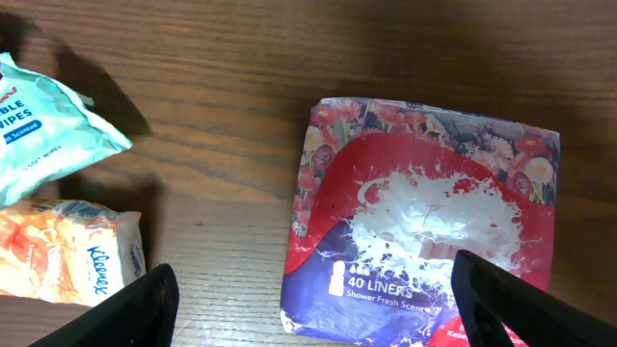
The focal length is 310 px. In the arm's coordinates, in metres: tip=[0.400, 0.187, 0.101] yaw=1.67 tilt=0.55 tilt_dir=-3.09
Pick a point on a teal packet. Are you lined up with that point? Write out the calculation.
Teal packet: at (56, 138)
Where the gripper would land: (302, 258)
Gap right in the image: about -0.135 m
Gap up in the image: about 0.062 m
Image right, in the arm's axes = (cos(yaw), sin(yaw)) = (cos(1.67), sin(1.67)) = (-0.099, 0.995)
Image up, in the arm's axes = (-sin(yaw), cos(yaw)) = (-0.995, -0.099)
Move = gap right * image right + gap up * image up = -0.135 * (-0.099, 0.995) + 0.062 * (-0.995, -0.099) = (-0.048, -0.140) m
Target = tip + move = (0.400, 0.187) + (-0.048, -0.140) = (0.352, 0.047) m
Distance to move = sqrt((-0.048)^2 + (-0.140)^2) = 0.148 m
Lined up (within 0.02 m)? 0.148 >= 0.02, so no
